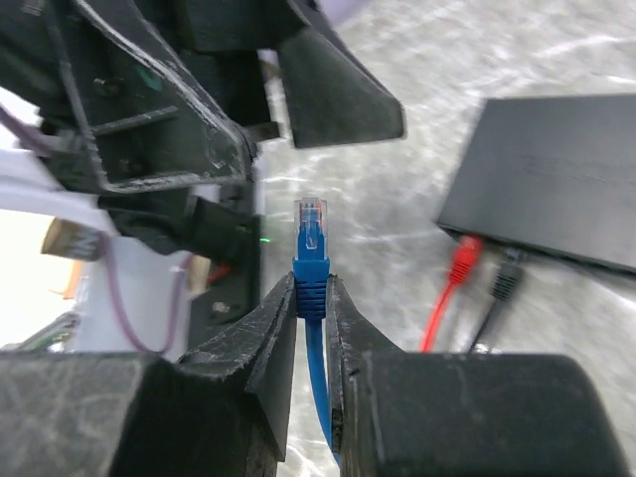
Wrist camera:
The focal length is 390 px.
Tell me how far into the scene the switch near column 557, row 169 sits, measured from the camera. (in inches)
9.0 inches or so.

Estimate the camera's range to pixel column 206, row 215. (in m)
Looks like 0.405 metres.

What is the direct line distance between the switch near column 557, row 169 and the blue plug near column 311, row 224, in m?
Somewhere around 0.173 metres.

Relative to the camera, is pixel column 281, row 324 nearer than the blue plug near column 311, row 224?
Yes.

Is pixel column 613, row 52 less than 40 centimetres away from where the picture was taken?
Yes.

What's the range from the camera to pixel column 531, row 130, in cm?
24.9 centimetres.

